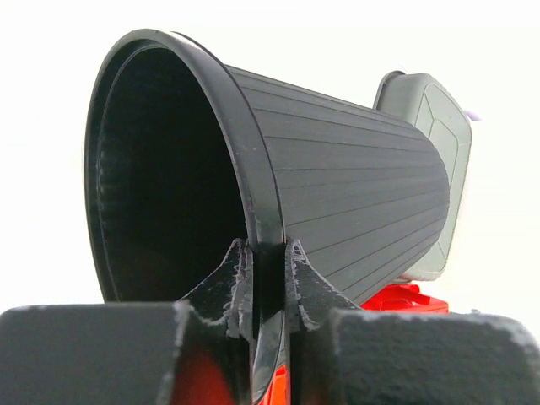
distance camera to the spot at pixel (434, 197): 30 cm
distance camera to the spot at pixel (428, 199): 29 cm
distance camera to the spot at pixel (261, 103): 14 cm
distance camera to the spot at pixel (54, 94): 27 cm
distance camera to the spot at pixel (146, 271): 24 cm
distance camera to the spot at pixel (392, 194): 23 cm
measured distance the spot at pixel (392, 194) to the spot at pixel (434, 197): 10 cm
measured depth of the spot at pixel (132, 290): 24 cm
